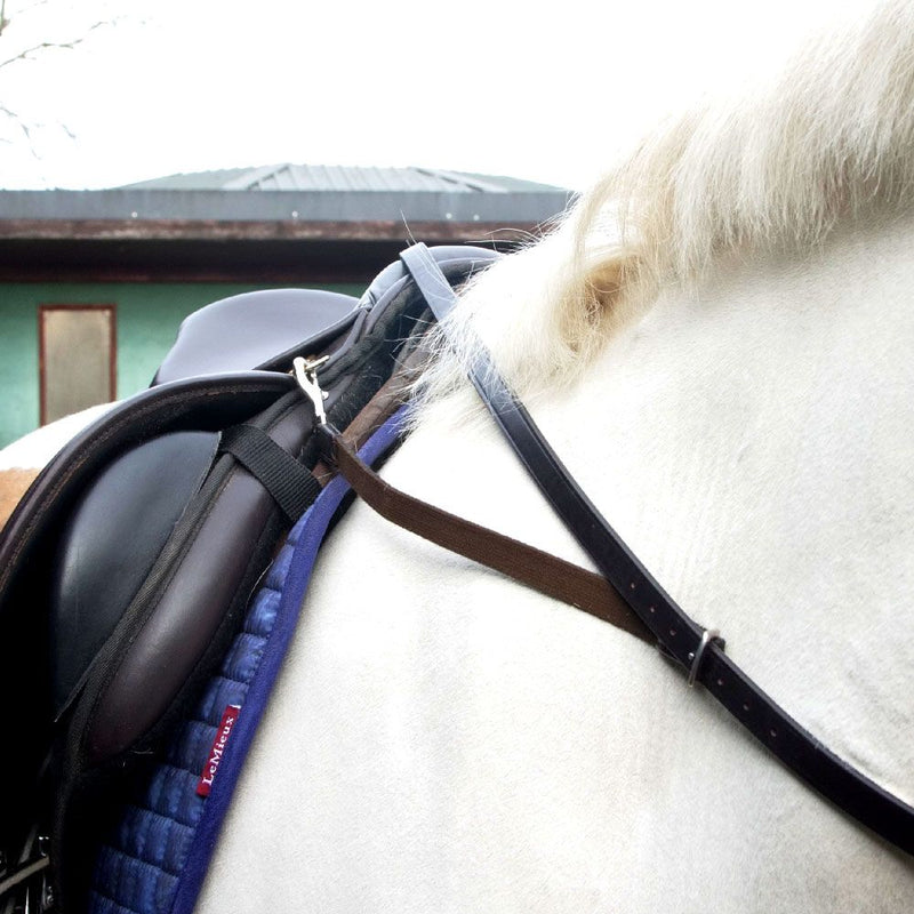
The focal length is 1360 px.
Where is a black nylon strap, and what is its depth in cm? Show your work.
Position in the image: (272, 468)
Edge pixels: (226, 429), (310, 505)
Size in pixels = √((310 - 226)² + (505 - 429)²) = 113 px
Actual size ≈ 7.5 cm
Distance = focal length · actual size / size in pixels = 1360 · 7.5 / 113 = 90.3 cm
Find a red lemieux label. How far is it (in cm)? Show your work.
Position in the image: (217, 750)
Edge pixels: (200, 795), (234, 705)
Size in pixels = √((234 - 200)² + (795 - 705)²) = 96 px
Actual size ≈ 6.0 cm
Distance = focal length · actual size / size in pixels = 1360 · 6.0 / 96 = 85.0 cm
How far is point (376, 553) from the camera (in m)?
0.85
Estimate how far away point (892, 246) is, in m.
0.72
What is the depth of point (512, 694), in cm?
76.7
